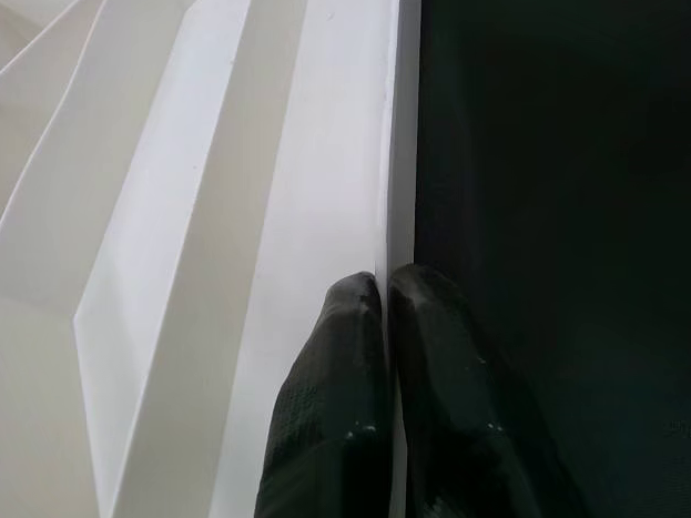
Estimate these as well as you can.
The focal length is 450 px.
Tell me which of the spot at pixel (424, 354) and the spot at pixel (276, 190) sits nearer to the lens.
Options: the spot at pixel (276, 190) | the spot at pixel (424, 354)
the spot at pixel (424, 354)
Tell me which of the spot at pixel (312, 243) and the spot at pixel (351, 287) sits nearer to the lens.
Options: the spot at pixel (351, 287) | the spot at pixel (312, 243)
the spot at pixel (351, 287)
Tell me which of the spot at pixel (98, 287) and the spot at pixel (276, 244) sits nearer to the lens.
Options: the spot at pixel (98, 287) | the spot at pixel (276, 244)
the spot at pixel (276, 244)
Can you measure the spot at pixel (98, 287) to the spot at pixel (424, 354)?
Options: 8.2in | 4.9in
8.2in
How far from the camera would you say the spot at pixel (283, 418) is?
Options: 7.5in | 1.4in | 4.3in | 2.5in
2.5in
